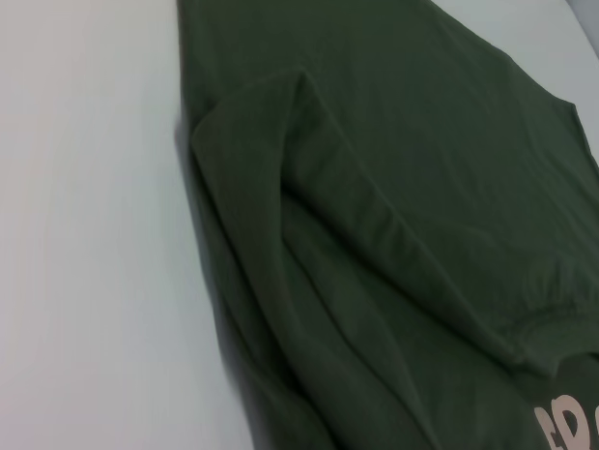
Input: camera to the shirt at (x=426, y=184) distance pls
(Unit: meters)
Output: 0.359
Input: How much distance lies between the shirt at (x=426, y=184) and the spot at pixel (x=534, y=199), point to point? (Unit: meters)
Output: 0.147
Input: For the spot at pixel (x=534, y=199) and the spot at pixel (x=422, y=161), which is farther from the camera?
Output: spot at pixel (x=534, y=199)
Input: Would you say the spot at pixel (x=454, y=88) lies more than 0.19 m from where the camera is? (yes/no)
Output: yes
